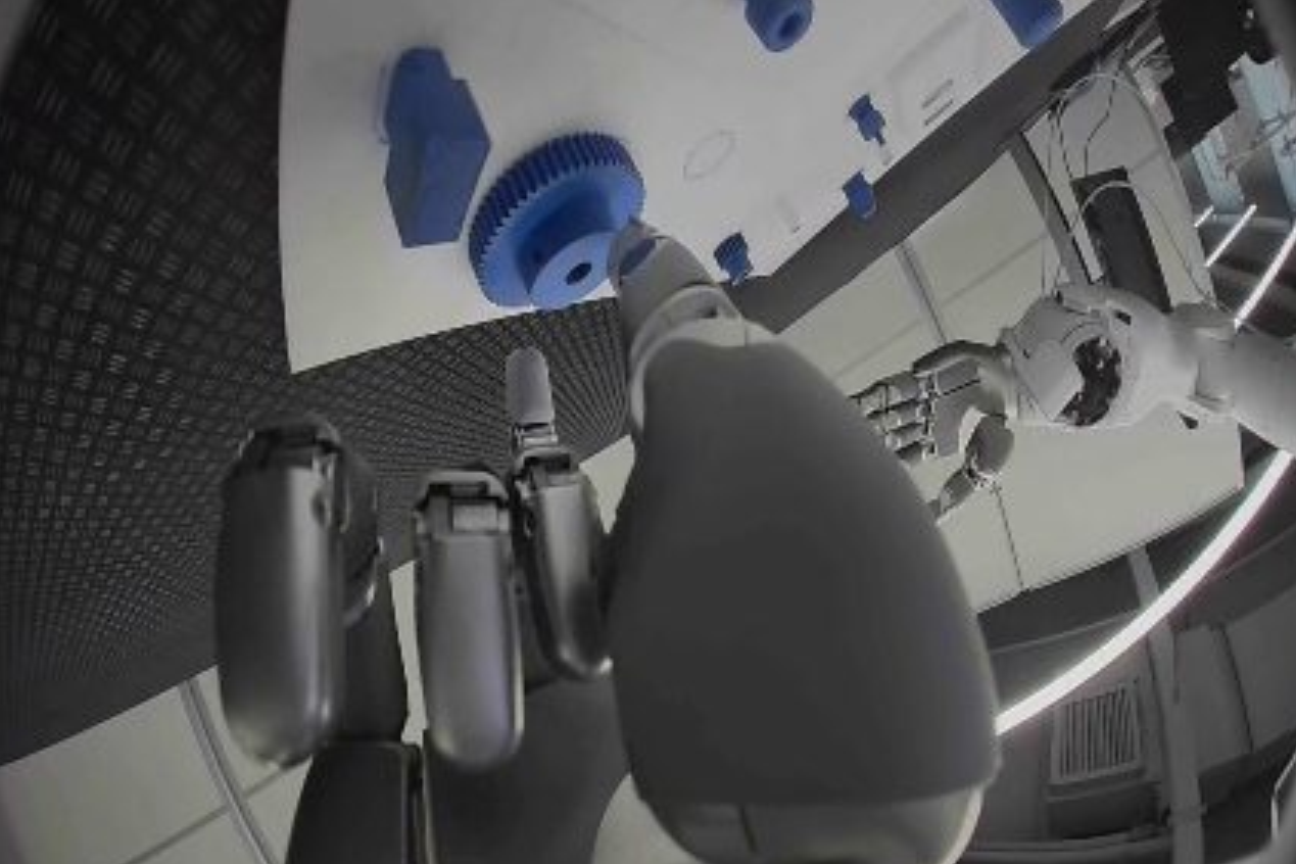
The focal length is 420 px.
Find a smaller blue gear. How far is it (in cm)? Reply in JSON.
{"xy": [546, 228], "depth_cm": 11.8}
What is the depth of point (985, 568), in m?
1.240
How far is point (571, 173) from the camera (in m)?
0.107
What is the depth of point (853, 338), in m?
1.462
